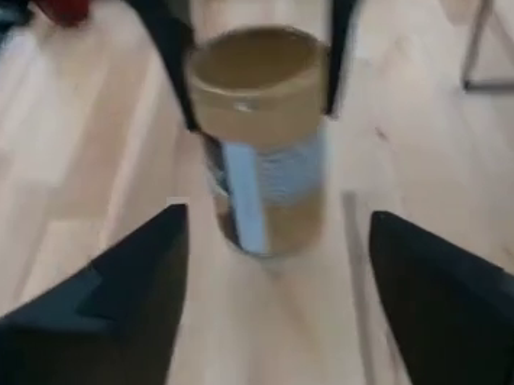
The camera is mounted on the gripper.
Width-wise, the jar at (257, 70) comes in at 5.1 cm.
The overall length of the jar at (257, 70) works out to 10.8 cm.
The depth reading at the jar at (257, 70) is 19.8 cm.
